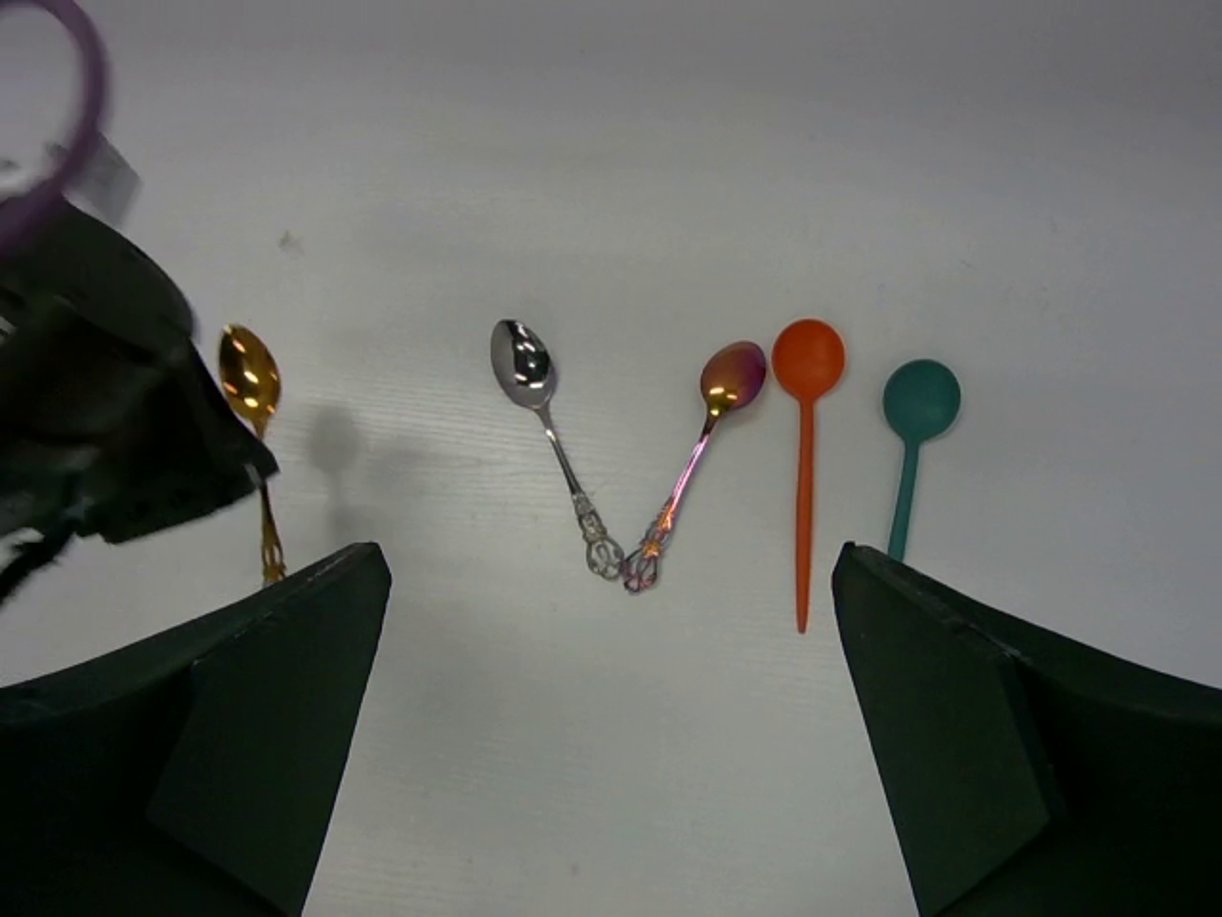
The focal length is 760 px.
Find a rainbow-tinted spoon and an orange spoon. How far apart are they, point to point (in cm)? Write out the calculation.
Rainbow-tinted spoon: at (697, 449), depth ≈ 42.7 cm
Orange spoon: at (804, 459), depth ≈ 42.0 cm
Difference across the image ≈ 5.9 cm
Depth difference = 42.7 - 42.0 = 0.7 cm
Distance = sqrt(difference across the image^2 + depth difference^2) = sqrt(5.9^2 + 0.7^2) = 5.9 cm
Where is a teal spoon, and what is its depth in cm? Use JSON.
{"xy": [913, 440], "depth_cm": 41.5}
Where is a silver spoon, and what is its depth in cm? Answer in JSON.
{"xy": [545, 430], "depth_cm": 44.3}
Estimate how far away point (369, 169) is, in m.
0.51
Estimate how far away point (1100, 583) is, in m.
0.39
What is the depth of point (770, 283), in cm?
45.8
